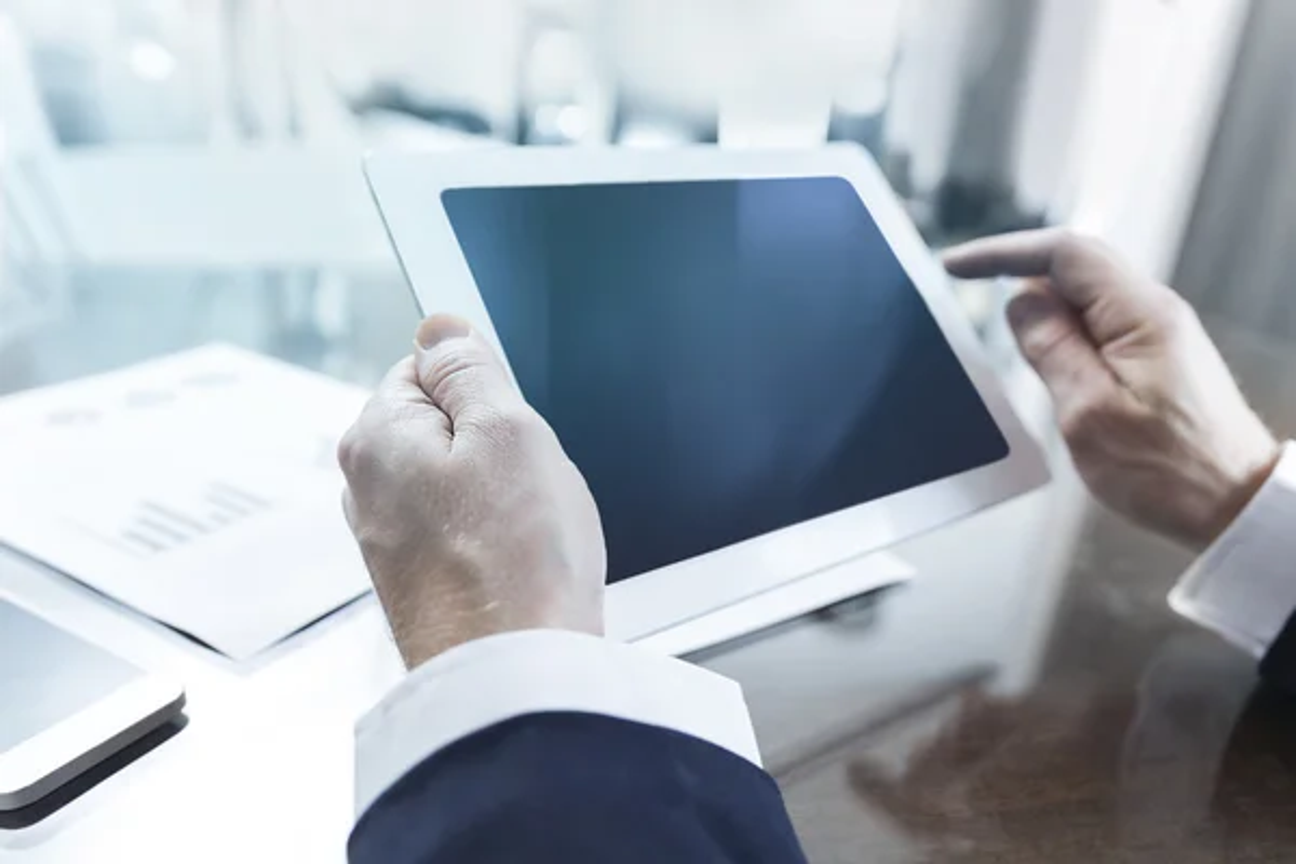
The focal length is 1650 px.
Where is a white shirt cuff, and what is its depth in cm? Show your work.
Position in the image: (538, 687)
Edge pixels: (357, 726), (733, 683)
Span in the image = sqrt((733 - 357)**2 + (726 - 683)**2) = 378 px
Physical span ~ 10.2 cm
Distance = focal length * physical span / span in the image = 1650 * 10.2 / 378 = 44.5 cm
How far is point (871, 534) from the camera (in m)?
0.586
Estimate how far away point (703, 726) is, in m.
0.463
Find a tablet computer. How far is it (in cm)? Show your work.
Position in the image: (716, 355)
Edge pixels: (372, 160), (1007, 497)
Span in the image = sqrt((1007 - 372)**2 + (497 - 160)**2) = 719 px
Physical span ~ 25.2 cm
Distance = focal length * physical span / span in the image = 1650 * 25.2 / 719 = 57.8 cm
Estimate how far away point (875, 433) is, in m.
0.609
